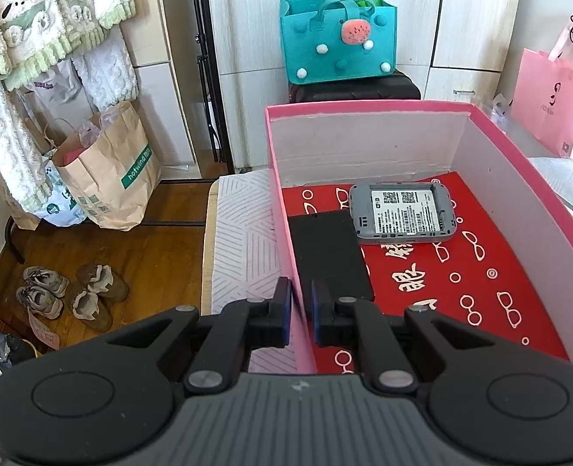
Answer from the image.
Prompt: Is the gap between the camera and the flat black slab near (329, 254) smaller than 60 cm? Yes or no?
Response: Yes

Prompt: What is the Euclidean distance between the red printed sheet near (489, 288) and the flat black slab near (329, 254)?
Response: Around 13.9 cm

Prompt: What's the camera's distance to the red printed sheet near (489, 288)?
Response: Around 22.8 cm

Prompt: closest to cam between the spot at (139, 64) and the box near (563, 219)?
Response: The box near (563, 219)

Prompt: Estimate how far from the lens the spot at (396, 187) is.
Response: Around 29.1 cm

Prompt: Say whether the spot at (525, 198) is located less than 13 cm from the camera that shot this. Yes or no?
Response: No

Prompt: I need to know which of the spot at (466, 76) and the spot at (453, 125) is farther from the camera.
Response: The spot at (466, 76)

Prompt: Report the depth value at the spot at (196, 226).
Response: Around 116.2 cm

